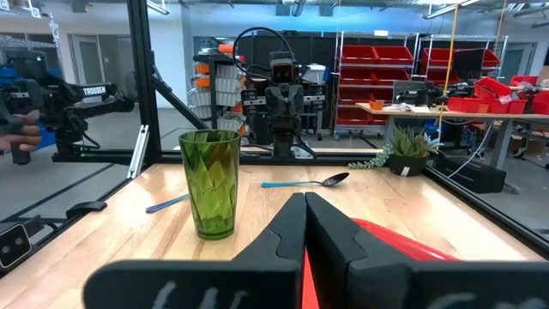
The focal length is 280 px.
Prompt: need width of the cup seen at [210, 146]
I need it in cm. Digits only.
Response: 6.9

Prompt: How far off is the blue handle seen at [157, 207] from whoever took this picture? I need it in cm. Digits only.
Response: 51.2

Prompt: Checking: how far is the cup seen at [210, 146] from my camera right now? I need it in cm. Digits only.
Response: 36.5

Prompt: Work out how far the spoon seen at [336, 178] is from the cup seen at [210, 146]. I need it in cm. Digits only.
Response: 34.5

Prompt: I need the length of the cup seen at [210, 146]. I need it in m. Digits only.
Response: 0.167

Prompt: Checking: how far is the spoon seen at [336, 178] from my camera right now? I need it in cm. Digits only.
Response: 62.1

